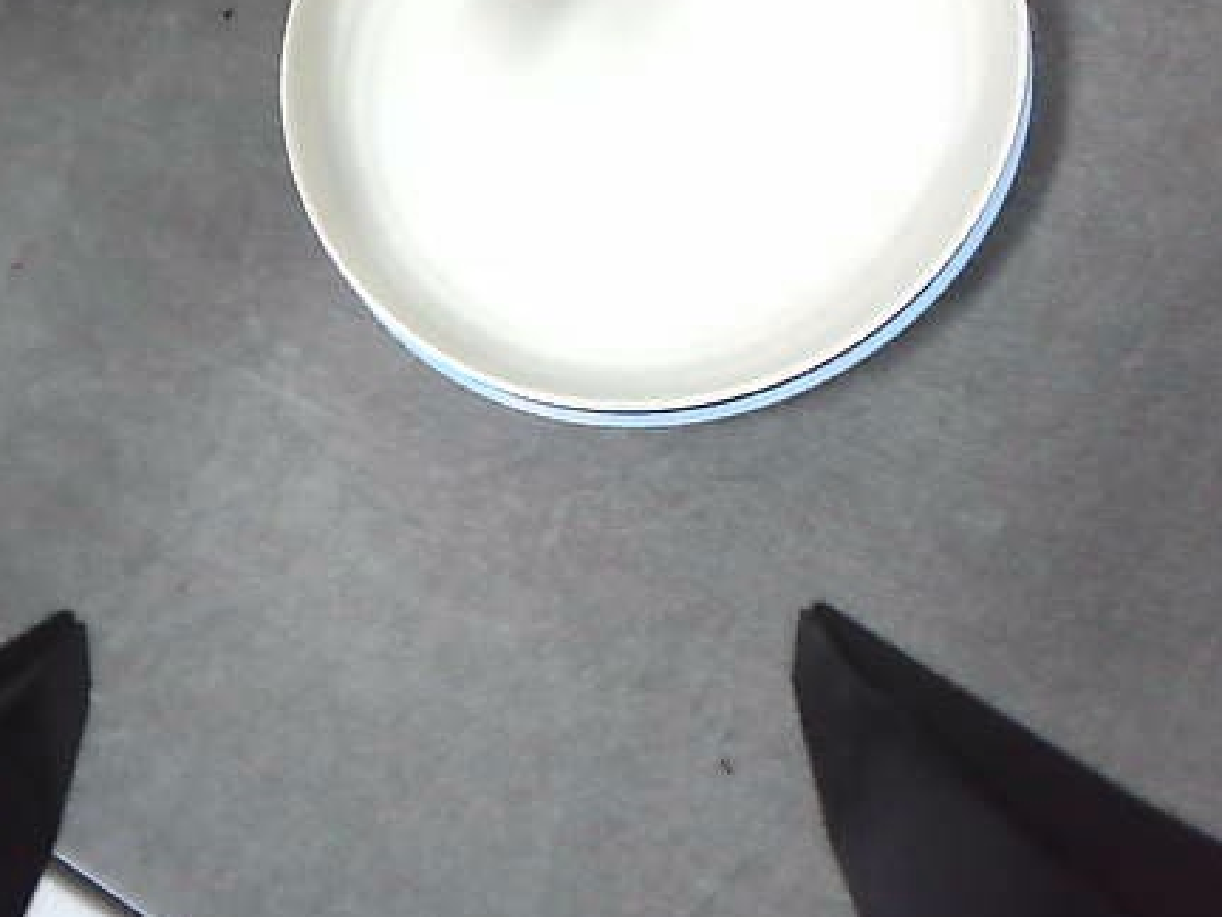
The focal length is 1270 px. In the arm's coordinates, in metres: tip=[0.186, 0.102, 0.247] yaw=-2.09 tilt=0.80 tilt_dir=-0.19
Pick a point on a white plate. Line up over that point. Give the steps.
White plate: at (640, 157)
Going straight down, the gripper lands at: (712, 775)
Offset right in the picture ≈ -0.007 m
Offset up in the picture ≈ 0.172 m
Picture right, in the arm's axes = (cos(yaw), sin(yaw)) = (cos(-2.09), sin(-2.09)) = (-0.496, -0.868)
Picture up, in the arm's axes = (-sin(yaw), cos(yaw)) = (0.868, -0.496)
Move = offset right * picture right + offset up * picture up = -0.007 * (-0.496, -0.868) + 0.172 * (0.868, -0.496) = (0.153, -0.079) m
Goal = tip + move = (0.186, 0.102) + (0.153, -0.079) = (0.339, 0.023) m
Distance to move = sqrt(0.153^2 + (-0.079)^2) = 0.172 m
Lined up before the move (within 0.02 m)? 0.172 >= 0.02, so no
